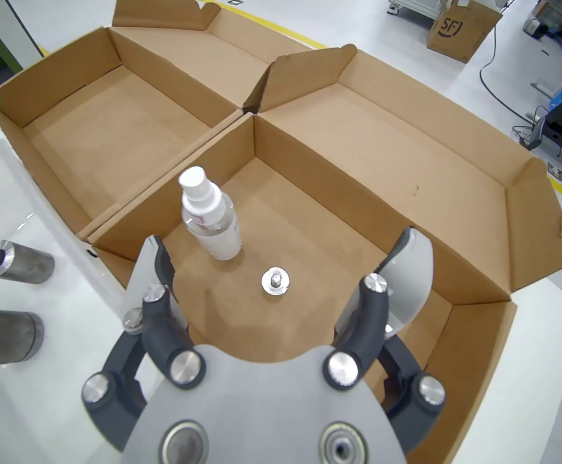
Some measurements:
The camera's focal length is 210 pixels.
How much further from the camera does pixel (318, 44) appear to be than pixel (367, 195), in inches? No need to be exact. Write numbers in words. -> forty-eight inches
Pixel (462, 82) vs pixel (439, 112): is the first one nearer the camera? Return a boolean. -> false
Looking from the camera, how much further away is pixel (416, 54) than pixel (138, 127), in inches? No need to be exact. Write numbers in words. -> forty-five inches
Let me know the depth of pixel (42, 167). Answer in inches. No need to be exact. Write numbers in words. -> ten inches
